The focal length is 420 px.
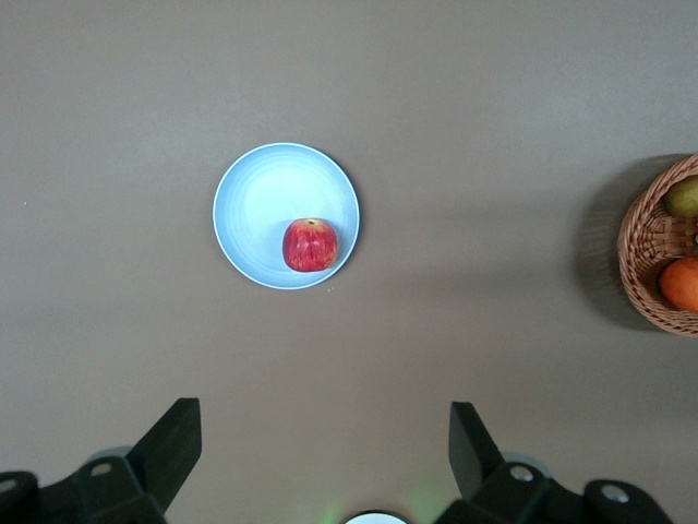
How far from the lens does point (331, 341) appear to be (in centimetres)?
63.3

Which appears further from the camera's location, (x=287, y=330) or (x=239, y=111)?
(x=287, y=330)

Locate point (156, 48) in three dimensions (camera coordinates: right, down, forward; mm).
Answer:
(-258, -287, 551)

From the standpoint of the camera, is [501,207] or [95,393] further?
[95,393]

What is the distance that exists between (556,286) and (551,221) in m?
0.095

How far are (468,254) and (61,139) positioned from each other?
59.0 cm

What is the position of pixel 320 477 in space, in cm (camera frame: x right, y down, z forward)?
(-5.3, 34.4, 68.7)

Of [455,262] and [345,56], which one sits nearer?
[345,56]

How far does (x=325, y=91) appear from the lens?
556 mm

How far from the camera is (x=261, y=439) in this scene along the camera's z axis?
26.55 inches

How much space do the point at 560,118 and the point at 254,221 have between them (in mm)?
433

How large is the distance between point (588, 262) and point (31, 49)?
811 millimetres

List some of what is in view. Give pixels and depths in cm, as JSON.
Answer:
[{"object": "plate", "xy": [263, 195], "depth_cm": 58.5}, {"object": "apple", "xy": [312, 245], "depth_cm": 53.7}]

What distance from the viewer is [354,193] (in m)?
0.584

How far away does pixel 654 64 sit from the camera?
1.757 ft

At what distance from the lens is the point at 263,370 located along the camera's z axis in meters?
0.648

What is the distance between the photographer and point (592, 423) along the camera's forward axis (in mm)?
649

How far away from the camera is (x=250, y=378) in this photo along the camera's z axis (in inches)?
25.65
